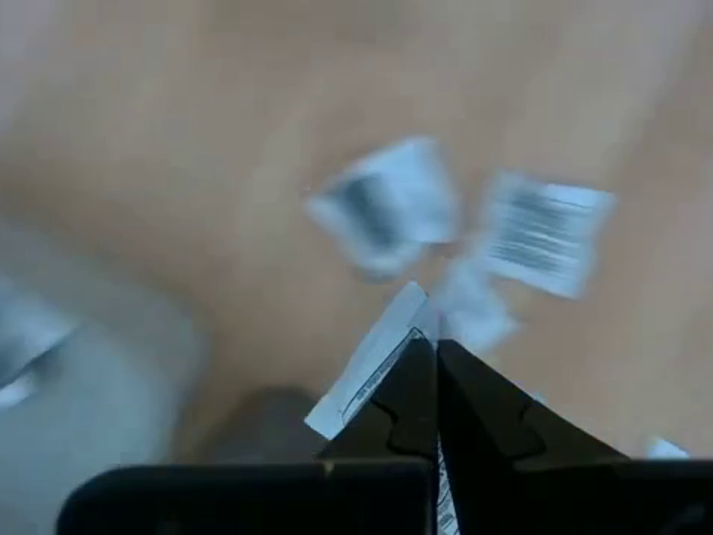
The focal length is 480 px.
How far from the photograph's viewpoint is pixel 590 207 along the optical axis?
0.211 metres

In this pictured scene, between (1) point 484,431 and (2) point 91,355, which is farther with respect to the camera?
(2) point 91,355

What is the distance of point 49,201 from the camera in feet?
0.701

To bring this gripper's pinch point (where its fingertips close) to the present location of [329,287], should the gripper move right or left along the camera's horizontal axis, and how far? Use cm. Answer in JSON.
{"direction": "left", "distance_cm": 2.9}

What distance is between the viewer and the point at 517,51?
0.676 ft

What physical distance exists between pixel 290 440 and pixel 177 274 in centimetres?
9.2

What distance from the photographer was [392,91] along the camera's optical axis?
0.208 metres

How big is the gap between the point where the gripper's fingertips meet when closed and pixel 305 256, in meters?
0.118

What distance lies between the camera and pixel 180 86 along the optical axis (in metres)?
0.208

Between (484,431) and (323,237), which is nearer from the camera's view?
(484,431)

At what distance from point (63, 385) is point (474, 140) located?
0.214m

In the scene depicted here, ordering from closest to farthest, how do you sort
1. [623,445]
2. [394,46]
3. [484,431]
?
[484,431] → [394,46] → [623,445]

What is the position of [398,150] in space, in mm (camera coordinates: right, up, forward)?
(19, 50, 208)

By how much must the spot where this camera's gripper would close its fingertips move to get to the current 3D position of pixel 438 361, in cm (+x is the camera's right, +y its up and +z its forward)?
(-0.1, 0.2, -1.7)

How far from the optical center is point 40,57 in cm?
20.7

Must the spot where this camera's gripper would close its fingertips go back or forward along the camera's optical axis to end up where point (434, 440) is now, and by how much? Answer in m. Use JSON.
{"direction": "back", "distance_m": 0.045}

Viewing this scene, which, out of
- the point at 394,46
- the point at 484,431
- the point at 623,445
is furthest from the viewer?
the point at 623,445

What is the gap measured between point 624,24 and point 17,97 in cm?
26.2

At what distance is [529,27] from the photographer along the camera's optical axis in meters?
0.205

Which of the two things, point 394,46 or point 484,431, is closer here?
point 484,431

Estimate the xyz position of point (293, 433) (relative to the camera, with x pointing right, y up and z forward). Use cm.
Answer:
(-2.9, -7.7, 22.5)

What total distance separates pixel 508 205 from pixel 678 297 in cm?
9.6

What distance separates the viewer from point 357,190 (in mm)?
210

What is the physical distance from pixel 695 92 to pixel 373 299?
0.174 m

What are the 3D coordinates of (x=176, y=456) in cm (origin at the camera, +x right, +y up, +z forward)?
(-8.4, -8.9, 22.9)

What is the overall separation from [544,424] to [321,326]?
0.161m

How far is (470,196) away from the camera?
213mm
